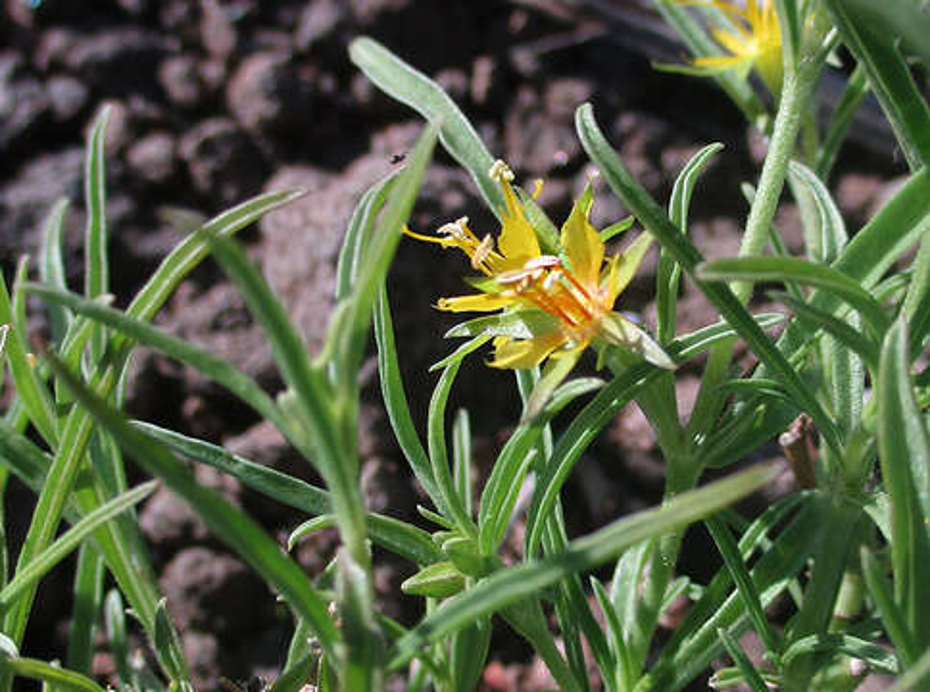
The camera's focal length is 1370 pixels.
(1) In three-dimensional space, how far apart are the green stem at pixel (777, 162) and the flower center at pixel (556, 293) in cm? Return JSON.
Solution: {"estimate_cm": 2.2}
(2) From where this photo was taken, how far away is the green leaf at pixel (575, 560) in cm? Return JSON.
Solution: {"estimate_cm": 8.2}
(3) What is the Euclidean distance between the green leaf at pixel (575, 560) and the yellow flower at pixel (548, 283) in cm? Return JSON.
Solution: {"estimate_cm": 2.3}
